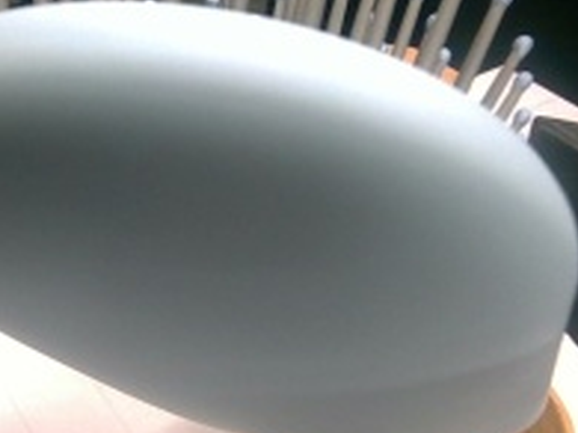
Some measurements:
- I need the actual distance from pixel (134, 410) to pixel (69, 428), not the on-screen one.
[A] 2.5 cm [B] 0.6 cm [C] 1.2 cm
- [A] 2.5 cm
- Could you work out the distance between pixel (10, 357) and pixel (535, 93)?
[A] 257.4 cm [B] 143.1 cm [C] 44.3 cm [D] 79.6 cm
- [C] 44.3 cm
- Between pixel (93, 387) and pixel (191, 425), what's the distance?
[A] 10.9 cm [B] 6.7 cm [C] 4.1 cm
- [C] 4.1 cm
